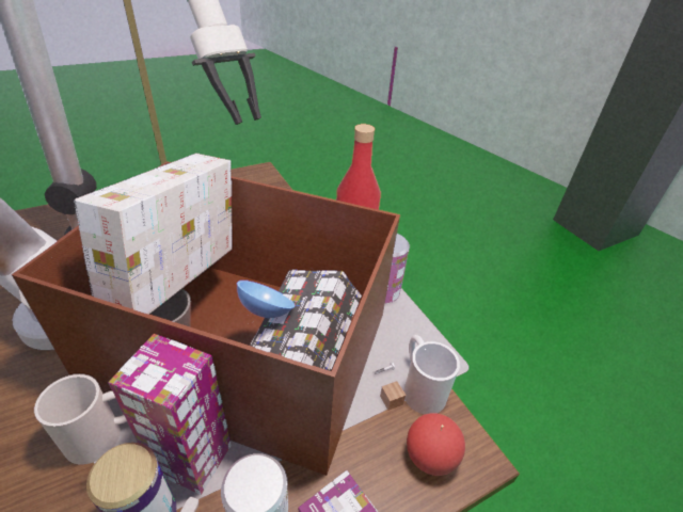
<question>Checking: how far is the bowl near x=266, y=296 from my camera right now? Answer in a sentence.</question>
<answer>In camera coordinates, the bowl near x=266, y=296 has a depth of 25.8 inches.</answer>
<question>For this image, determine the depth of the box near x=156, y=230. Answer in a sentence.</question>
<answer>The distance between the lens and the box near x=156, y=230 is 21.6 inches.</answer>
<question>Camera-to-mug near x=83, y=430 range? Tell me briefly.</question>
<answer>The mug near x=83, y=430 is at a depth of 20.8 inches.</answer>
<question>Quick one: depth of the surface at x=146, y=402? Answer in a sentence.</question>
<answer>The image puts the surface at x=146, y=402 at a depth of 17.0 inches.</answer>
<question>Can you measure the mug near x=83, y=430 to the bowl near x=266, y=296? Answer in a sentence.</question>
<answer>Measured point to point, the mug near x=83, y=430 and the bowl near x=266, y=296 are 10.9 inches apart.</answer>
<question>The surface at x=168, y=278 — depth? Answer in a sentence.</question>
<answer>The distance from the camera to the surface at x=168, y=278 is 23.5 inches.</answer>
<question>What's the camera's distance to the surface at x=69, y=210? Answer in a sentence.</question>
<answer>The surface at x=69, y=210 has a depth from the camera of 32.0 inches.</answer>
